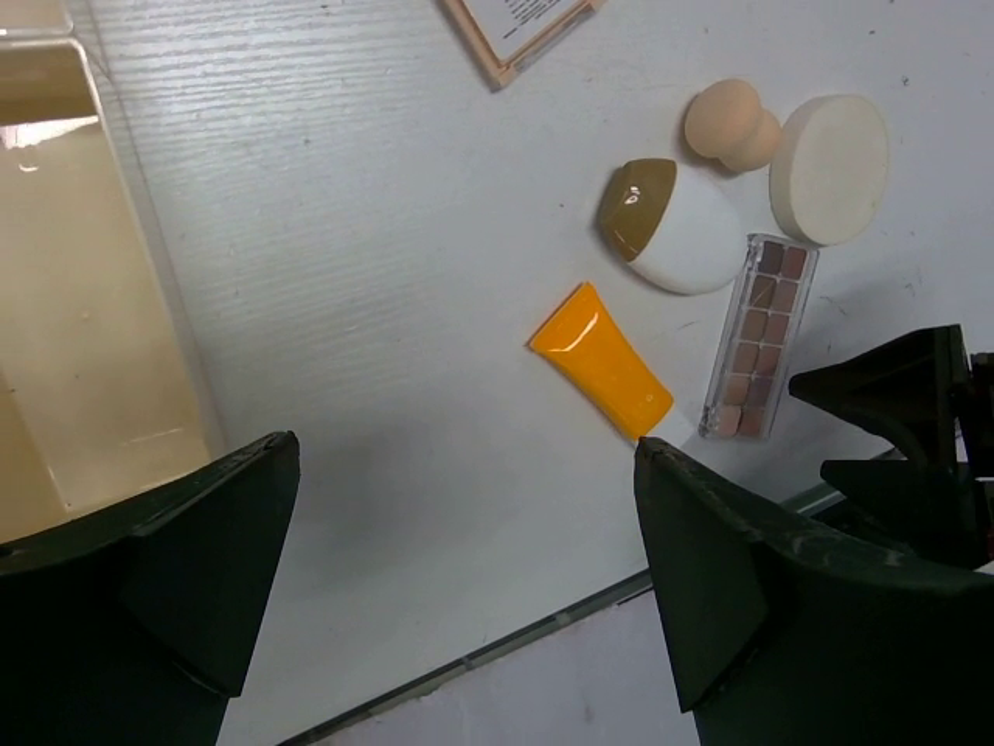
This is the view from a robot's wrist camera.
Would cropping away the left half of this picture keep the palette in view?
yes
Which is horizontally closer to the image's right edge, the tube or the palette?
the palette
